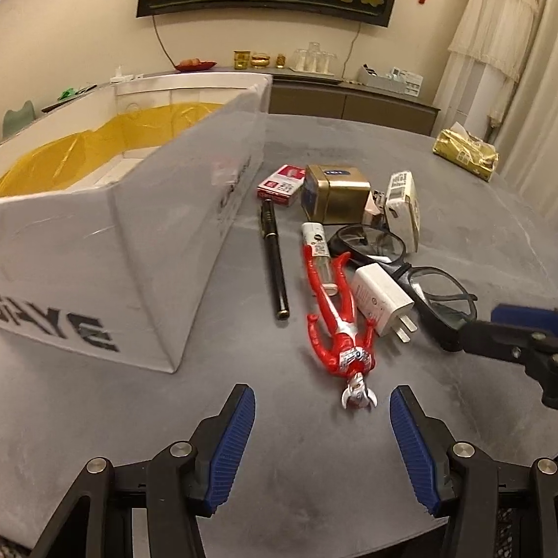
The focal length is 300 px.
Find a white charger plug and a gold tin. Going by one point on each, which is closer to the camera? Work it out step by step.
White charger plug: at (381, 299), depth ≈ 20.2 cm
Gold tin: at (334, 194), depth ≈ 26.3 cm
Depths: 20.2 < 26.3
Answer: white charger plug
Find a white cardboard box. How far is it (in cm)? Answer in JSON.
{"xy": [77, 255], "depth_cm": 8.9}
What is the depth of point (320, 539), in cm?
13.1
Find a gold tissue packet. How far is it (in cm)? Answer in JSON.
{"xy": [467, 152], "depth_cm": 49.2}
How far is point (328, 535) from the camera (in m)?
0.133
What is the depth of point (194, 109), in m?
0.285
